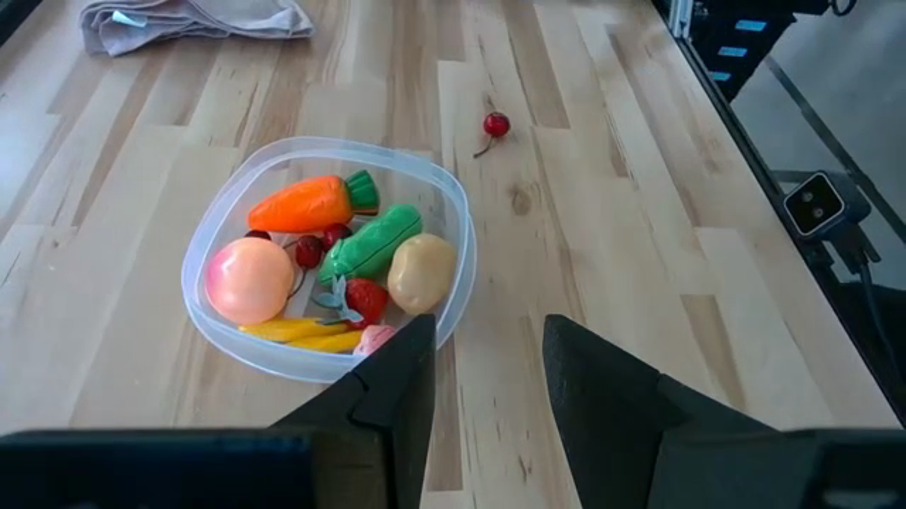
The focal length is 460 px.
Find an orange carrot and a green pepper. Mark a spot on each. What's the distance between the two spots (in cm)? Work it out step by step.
Orange carrot: at (302, 202), depth ≈ 31.8 cm
Green pepper: at (371, 242), depth ≈ 31.7 cm
Difference in the image plane ≈ 5.6 cm
Depth difference = 31.8 − 31.7 = 0.1 cm
Distance = √(difference in the image plane² + depth difference²) = √(5.6² + 0.1²) = 5.6 cm
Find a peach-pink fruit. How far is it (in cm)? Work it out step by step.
Pixel: (249, 277)
Edge pixels: (218, 313), (282, 249)
Span in pixels = √((282 − 218)² + (313 − 249)²) = 91 px
Actual span ≈ 5.4 cm
Depth = focal length × actual span ÷ span in pixels = 460 × 5.4 ÷ 91 = 27.3 cm
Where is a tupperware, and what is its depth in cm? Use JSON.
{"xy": [329, 255], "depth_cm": 31.4}
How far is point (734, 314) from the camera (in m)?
0.362
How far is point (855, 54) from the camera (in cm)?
218.6
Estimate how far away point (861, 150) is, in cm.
201.6
